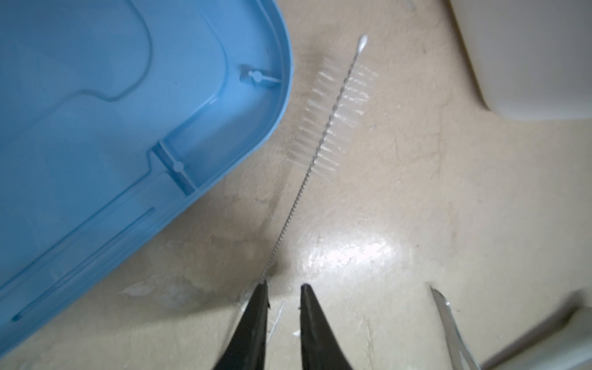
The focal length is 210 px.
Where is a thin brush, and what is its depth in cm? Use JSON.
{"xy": [321, 150], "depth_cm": 10.6}
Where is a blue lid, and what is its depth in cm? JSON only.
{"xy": [145, 90], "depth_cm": 8.5}
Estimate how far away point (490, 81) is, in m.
0.104
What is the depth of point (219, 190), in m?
0.100
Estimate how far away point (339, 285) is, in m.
0.117
